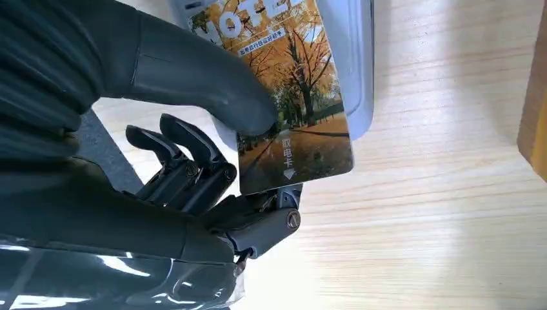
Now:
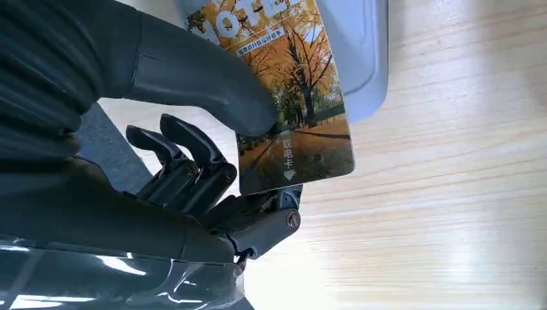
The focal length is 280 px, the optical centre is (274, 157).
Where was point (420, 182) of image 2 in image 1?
[397, 199]
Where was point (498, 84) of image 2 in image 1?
[466, 115]
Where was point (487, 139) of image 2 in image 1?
[457, 163]
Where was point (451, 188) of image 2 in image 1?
[425, 206]
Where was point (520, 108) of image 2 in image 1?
[485, 137]
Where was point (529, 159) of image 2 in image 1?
[492, 183]
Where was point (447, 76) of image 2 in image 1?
[422, 105]
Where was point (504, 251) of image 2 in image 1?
[472, 266]
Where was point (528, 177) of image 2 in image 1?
[492, 198]
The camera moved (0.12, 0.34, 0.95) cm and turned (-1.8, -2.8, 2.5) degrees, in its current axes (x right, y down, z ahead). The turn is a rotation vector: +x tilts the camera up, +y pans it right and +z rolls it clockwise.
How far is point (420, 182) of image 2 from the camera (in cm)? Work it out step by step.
Same point in image 1: (397, 199)
Lens distortion: small
With the camera's turn undone = (397, 199) rotated by (1.8, 2.8, -2.5) degrees = (415, 185)
Disparity in x = 415 - 420 = -5 px, too small to triangulate
Depth ≈ 17.2 cm
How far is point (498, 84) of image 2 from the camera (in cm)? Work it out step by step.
Same point in image 1: (466, 115)
Lens distortion: small
With the camera's turn undone = (466, 115) rotated by (1.8, 2.8, -2.5) degrees = (486, 95)
Disparity in x = 486 - 498 = -12 px
Pixels from centre = 486 - 274 = 212 px
Depth = (focal length · move right - pixels from centre · move ahead) / disparity = (280 · 0.12 - 212 · 0.95) / (-12) = (33.6 - 201.4) / (-12) = -167.8 / (-12) = 14.0 cm
